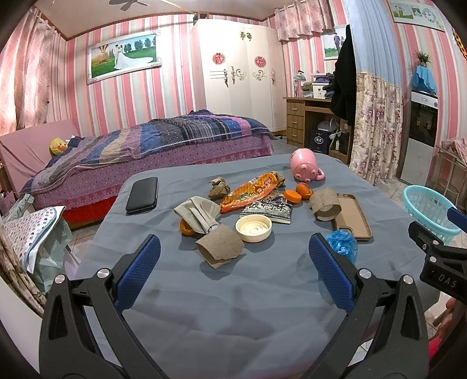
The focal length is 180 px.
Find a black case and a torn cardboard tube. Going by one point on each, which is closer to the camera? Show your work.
Black case: pixel (142, 194), depth ~ 42.5 cm
Torn cardboard tube: pixel (219, 245), depth ~ 24.7 cm
Comparison: 24.7 < 42.5
Closer to the camera: torn cardboard tube
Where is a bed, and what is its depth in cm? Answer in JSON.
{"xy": [152, 146], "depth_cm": 111.2}
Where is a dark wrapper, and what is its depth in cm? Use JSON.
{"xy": [268, 208], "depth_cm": 33.9}
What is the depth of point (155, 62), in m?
2.283
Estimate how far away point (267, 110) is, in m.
2.912
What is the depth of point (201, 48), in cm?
206.0
